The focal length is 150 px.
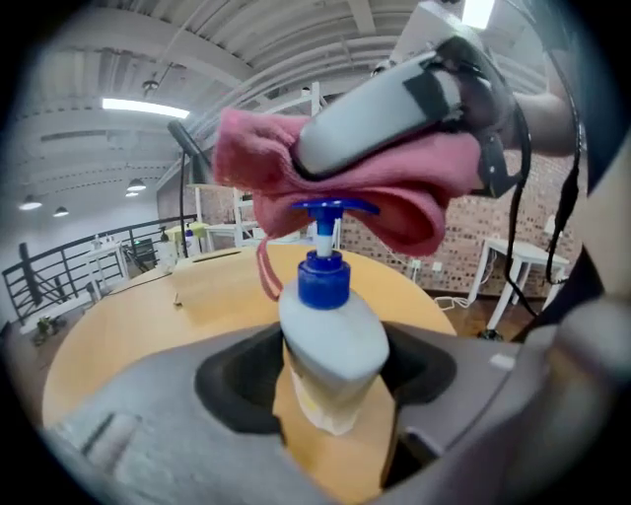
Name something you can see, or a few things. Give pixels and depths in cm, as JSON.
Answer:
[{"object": "white soap dispenser", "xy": [334, 346], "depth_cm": 5.1}]

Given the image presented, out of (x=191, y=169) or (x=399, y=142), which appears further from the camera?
(x=191, y=169)

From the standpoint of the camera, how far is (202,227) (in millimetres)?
1892

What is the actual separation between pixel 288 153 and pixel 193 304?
1.207ft

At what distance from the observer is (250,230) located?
1683mm

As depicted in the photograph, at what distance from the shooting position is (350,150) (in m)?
0.07

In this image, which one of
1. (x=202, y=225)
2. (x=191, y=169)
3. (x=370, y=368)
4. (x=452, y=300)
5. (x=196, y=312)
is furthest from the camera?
(x=202, y=225)

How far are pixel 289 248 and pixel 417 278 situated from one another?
1.46 m

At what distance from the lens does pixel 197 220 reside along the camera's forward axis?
264.4 cm

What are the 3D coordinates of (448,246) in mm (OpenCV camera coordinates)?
(1302, -45, 1263)

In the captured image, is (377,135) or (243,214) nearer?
(377,135)

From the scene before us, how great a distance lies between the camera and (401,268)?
4.923ft

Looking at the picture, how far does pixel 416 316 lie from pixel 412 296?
68 millimetres

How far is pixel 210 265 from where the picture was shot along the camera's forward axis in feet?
0.97

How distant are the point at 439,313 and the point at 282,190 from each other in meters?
0.33

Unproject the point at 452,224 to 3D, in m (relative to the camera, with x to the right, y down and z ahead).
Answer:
(1.306, -0.262, 1.199)

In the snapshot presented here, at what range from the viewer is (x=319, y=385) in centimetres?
5.5

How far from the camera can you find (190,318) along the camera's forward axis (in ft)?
0.72
